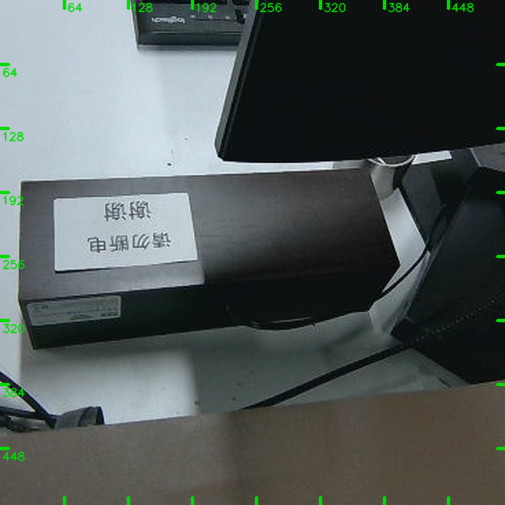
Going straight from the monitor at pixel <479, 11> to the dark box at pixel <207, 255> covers 20.4 centimetres.
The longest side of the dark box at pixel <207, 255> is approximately 22.5 centimetres.
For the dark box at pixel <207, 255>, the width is 10.0 centimetres.
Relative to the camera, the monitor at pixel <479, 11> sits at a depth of 28.7 centimetres.
